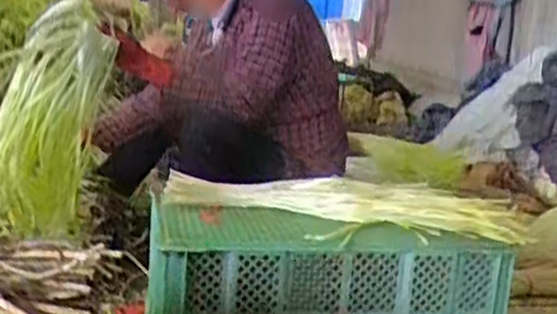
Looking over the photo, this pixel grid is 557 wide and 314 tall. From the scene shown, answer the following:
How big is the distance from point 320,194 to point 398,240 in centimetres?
25.1

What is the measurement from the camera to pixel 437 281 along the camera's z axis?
131.7 cm

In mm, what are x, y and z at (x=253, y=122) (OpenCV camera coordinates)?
(-68, -94, 2002)

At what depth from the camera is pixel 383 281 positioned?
1.294 meters

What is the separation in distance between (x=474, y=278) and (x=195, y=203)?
55.3 cm

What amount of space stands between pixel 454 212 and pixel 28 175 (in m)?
0.904

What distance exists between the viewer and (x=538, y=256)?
76.10 inches

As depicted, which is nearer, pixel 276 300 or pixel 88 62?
pixel 276 300

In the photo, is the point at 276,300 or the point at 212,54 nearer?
the point at 276,300

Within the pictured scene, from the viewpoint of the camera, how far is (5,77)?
57.64 inches

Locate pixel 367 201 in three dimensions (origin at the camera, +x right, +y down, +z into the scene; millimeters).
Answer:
(181, 90, 1481)

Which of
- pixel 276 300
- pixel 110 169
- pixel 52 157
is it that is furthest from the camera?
pixel 110 169

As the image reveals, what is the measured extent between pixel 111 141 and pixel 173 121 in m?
0.327

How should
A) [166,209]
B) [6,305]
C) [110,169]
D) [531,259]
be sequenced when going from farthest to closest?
[110,169] → [531,259] → [166,209] → [6,305]

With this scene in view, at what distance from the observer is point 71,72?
1444mm

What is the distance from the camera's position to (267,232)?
4.541 feet

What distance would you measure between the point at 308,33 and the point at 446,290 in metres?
0.667

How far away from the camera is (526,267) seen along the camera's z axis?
6.244 ft

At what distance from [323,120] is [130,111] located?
61.1cm

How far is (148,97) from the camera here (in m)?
2.139

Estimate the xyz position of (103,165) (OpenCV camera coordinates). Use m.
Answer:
(-0.586, 0.030, 2.446)

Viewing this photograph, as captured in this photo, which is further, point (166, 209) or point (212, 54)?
point (212, 54)

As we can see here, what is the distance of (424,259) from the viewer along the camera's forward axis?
1.300 m
